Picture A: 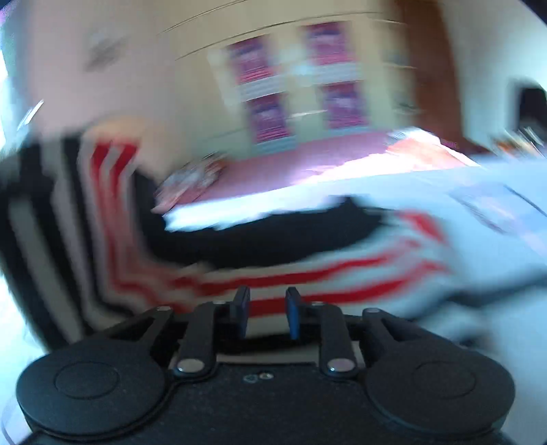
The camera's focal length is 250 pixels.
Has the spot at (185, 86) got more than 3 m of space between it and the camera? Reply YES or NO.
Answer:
NO
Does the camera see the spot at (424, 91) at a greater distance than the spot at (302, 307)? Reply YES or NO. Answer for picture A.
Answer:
YES
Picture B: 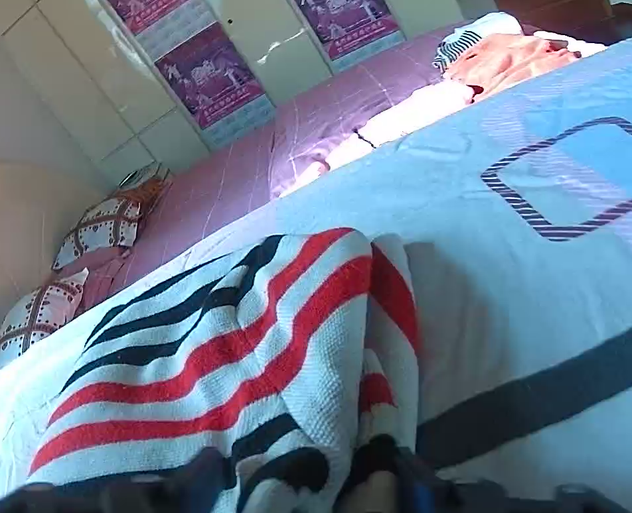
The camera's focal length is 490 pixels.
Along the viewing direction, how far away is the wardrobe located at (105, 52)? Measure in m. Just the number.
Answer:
2.29
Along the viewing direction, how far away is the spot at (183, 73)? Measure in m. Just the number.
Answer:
2.41
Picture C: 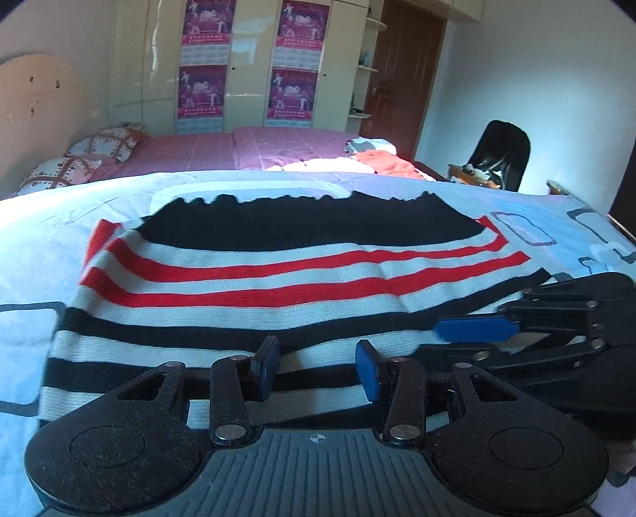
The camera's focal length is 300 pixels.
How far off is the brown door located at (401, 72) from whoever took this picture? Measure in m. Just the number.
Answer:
2.71
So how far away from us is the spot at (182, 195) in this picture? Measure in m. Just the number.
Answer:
0.33
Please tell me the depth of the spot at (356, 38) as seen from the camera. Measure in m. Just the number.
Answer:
1.97
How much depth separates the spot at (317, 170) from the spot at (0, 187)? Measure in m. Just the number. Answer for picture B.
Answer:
0.61
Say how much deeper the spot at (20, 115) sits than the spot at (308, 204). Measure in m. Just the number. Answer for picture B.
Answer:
1.72
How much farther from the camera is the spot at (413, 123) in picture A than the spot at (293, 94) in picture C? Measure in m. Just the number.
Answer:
0.34
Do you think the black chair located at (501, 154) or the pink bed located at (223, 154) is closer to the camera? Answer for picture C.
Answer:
pink bed
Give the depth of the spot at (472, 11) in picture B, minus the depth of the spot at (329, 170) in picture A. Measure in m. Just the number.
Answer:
1.37
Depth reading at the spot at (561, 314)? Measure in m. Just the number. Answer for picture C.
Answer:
0.12
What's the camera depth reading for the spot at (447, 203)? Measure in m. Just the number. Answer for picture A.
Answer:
0.27
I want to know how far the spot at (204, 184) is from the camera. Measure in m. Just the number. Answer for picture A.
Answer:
1.68
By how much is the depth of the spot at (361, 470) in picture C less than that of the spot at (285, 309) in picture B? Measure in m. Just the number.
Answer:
0.14
